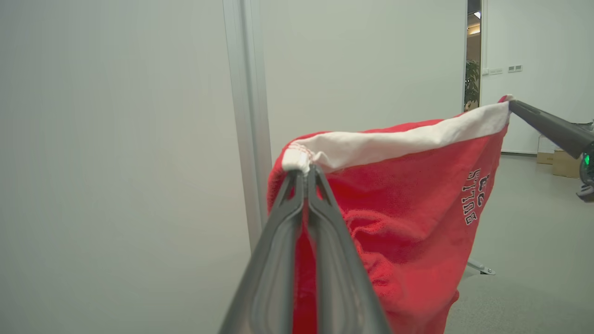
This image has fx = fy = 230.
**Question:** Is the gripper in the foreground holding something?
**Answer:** Yes, it is.

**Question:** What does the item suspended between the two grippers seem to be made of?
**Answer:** Soft fabric

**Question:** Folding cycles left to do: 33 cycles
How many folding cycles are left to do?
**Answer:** There are 33 folding cycles left to do.

**Question:** How much more depth does point column 374, row 22 have than the spot seen at column 246, row 116 in inches? No need to be exact. Number only.
**Answer:** 7

**Question:** What's the depth to point column 237, row 52 in inches? No need to be exact. Number only.
**Answer:** 17

**Question:** Guess how far the plain pale wall seen at column 116, row 139 is from the lens. Give it in inches. No need to be exact. Number only.
**Answer:** 13

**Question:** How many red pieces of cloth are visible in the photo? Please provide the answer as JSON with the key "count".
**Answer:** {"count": 1}

